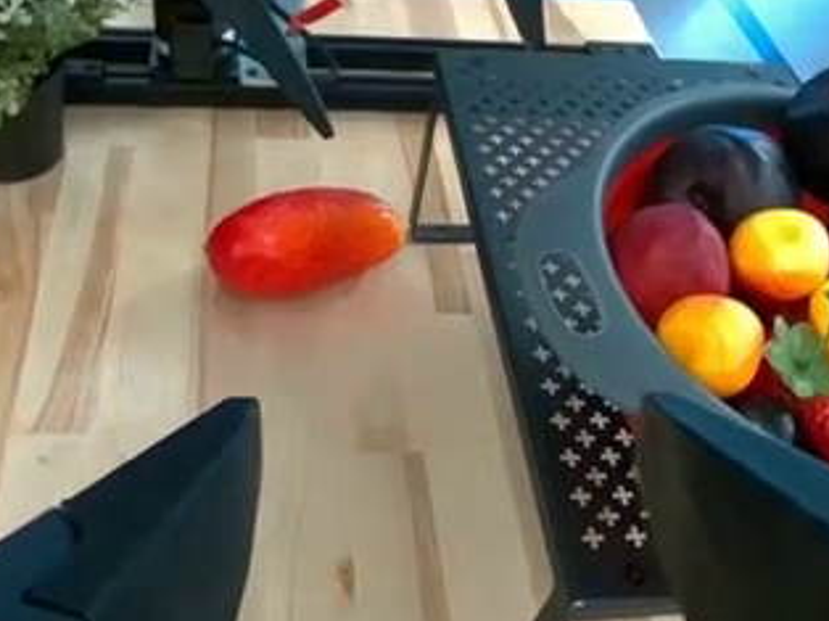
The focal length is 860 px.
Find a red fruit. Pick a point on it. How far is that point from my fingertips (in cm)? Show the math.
Where the fingertips would meet: at (468, 441), depth ≈ 10.9 cm
Red fruit: at (318, 233), depth ≈ 50.7 cm
Ahead = object depth - fingertip depth = 50.7 - 10.9 = 39.8 cm
Right of the fingertips ≈ -5.0 cm
Down from the fingertips ≈ -5.4 cm
Distance = √(ahead² + right² + down²) = √(39.8² + (-5.0)² + (-5.4)²) = 40.5 cm
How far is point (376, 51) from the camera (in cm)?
68.2
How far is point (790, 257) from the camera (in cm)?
27.0
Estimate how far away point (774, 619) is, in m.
0.077
